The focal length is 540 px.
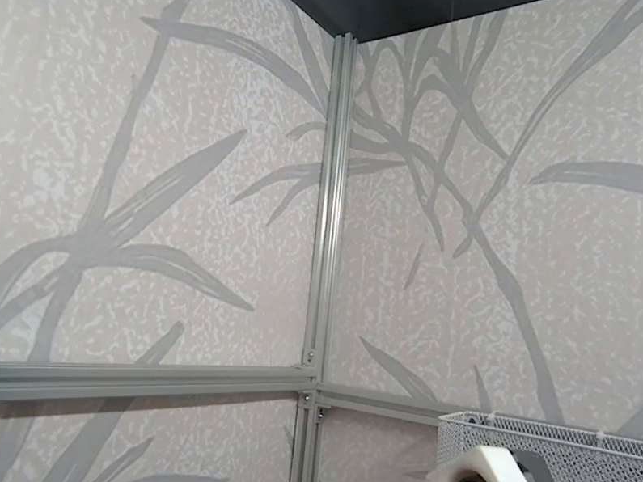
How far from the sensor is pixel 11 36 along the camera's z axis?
1.721 feet

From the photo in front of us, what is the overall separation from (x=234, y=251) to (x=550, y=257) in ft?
1.43

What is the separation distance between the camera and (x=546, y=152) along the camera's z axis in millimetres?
763

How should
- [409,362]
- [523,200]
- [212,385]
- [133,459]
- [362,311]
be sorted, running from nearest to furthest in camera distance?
1. [133,459]
2. [212,385]
3. [523,200]
4. [409,362]
5. [362,311]

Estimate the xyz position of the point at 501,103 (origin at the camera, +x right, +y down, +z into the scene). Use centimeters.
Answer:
(26.9, -19.0, 81.0)

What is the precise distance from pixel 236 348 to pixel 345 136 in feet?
1.30

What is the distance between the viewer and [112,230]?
24.28 inches

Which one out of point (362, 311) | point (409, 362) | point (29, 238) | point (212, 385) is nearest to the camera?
point (29, 238)

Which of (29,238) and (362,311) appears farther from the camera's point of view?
(362,311)

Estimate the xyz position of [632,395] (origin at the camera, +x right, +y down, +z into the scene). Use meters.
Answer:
(0.376, 0.175, 0.657)

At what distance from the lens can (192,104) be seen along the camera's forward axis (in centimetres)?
71.1

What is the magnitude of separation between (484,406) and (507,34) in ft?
1.68

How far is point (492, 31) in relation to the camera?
83.5 cm

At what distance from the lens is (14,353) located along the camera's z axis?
1.737 ft

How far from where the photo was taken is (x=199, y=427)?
72.5 cm

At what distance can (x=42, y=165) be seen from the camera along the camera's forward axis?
1.810 feet

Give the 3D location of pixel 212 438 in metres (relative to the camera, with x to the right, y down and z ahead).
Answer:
(-0.149, 0.252, 0.742)

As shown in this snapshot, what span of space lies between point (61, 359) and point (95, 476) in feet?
0.44

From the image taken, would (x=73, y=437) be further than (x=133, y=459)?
No

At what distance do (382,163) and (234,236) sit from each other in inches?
11.27

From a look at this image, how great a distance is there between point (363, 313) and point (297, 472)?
0.859 feet

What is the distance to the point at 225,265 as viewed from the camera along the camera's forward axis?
2.496ft

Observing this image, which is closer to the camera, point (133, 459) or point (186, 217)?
point (133, 459)
